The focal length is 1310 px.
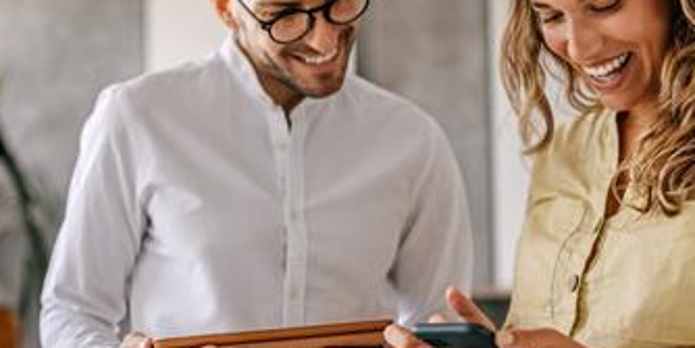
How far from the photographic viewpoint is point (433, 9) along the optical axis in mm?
4001

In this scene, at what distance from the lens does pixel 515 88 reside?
1056mm

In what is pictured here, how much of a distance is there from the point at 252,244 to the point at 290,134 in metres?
0.12

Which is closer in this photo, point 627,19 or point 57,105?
point 627,19

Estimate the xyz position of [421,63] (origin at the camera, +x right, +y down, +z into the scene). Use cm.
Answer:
(23, -34, 414)

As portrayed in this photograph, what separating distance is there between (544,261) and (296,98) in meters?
0.36

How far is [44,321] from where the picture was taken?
1.28 metres

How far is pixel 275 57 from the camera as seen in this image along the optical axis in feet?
3.88

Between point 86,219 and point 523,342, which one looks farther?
point 86,219

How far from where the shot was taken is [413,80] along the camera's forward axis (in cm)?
418

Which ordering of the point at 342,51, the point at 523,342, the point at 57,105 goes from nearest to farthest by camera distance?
1. the point at 523,342
2. the point at 342,51
3. the point at 57,105

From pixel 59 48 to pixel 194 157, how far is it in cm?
276

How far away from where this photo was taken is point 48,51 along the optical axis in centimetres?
402

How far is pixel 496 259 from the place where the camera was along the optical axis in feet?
13.8

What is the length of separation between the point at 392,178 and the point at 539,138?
0.82ft

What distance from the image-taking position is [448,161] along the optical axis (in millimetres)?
1347

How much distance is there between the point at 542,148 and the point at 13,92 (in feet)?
12.2

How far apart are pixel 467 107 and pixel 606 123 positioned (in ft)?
10.3

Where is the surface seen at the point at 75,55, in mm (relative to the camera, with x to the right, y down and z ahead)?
(-779, -341, 3724)

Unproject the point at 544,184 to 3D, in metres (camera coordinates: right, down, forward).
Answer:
(0.15, 0.01, 1.06)

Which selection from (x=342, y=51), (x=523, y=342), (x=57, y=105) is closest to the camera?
(x=523, y=342)

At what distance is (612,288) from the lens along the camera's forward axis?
953mm

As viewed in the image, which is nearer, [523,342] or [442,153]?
[523,342]
